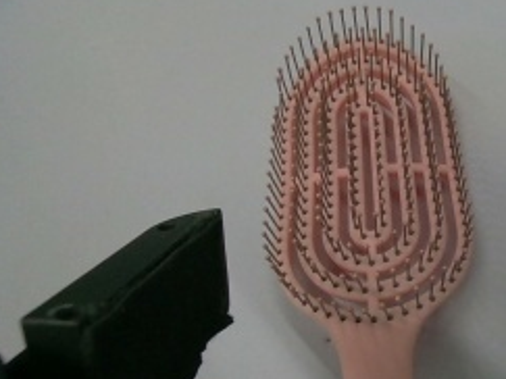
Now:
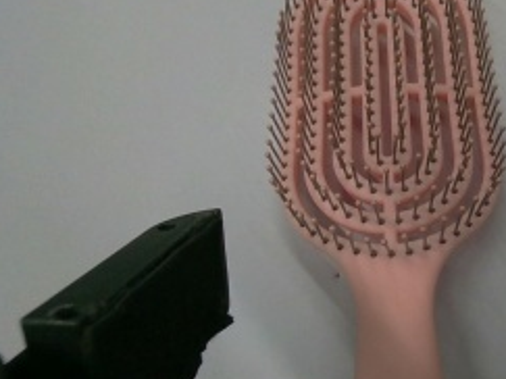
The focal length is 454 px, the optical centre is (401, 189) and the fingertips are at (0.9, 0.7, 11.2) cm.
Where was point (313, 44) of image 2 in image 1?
[304, 131]
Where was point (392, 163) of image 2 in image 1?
[374, 236]
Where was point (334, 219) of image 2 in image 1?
[323, 289]
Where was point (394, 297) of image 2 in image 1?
[376, 358]
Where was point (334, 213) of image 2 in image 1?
[323, 283]
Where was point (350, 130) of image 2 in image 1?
[337, 207]
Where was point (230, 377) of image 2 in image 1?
out of view
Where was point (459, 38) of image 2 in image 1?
[432, 122]
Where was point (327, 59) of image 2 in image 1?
[316, 145]
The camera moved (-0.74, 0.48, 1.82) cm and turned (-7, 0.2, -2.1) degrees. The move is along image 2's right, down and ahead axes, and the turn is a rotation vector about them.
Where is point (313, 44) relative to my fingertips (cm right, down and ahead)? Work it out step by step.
In image 1: (304, 131)
Lens distortion: small
Corrected for the turn = (304, 131) rotated by (7, -0.2, 2.1) degrees = (303, 70)
Disparity in y = 70 - 44 = 26 px
Pixels from centre = 70 - 189 = -119 px
Depth = (focal length * move down - pixels from centre * move ahead) / disparity = (454 * 0.48 - (-119) * 1.82) / 26 = (217.92 - (-216.58)) / 26 = 434.5 / 26 = 16.7 cm
Right of the camera = (x - centre x) * depth / focal length = (313 - 401) * 16.7 / 454 = -3.2 cm
Down from the camera = (y - centre y) * depth / focal length = (44 - 189) * 16.7 / 454 = -5.3 cm
Offset = (right, down, depth) - fingertips = (-3.2, -5.3, 16.7) - (0.9, 0.7, 11.2) = (-4.1, -6.0, 5.5) cm
Between the fingers? no
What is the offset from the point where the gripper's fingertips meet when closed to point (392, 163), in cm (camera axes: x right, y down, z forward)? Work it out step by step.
In image 1: (374, 236)
Lens distortion: small
Corrected for the turn = (374, 236) rotated by (7, -0.2, 2.1) degrees = (372, 179)
Disparity in x = 372 - 392 = -20 px
Pixels from centre = 372 - 401 = -29 px
Depth = (focal length * move right - pixels from centre * move ahead) / disparity = (454 * (-0.74) - (-29) * 1.82) / (-20) = (-335.96 - (-52.78)) / (-20) = -283.18 / (-20) = 14.2 cm
Right of the camera = (x - centre x) * depth / focal length = (392 - 401) * 14.2 / 454 = -0.3 cm
Down from the camera = (y - centre y) * depth / focal length = (163 - 189) * 14.2 / 454 = -0.8 cm
Offset = (right, down, depth) - fingertips = (-0.3, -0.8, 14.2) - (0.9, 0.7, 11.2) = (-1.2, -1.5, 3.0) cm
Between the fingers? no
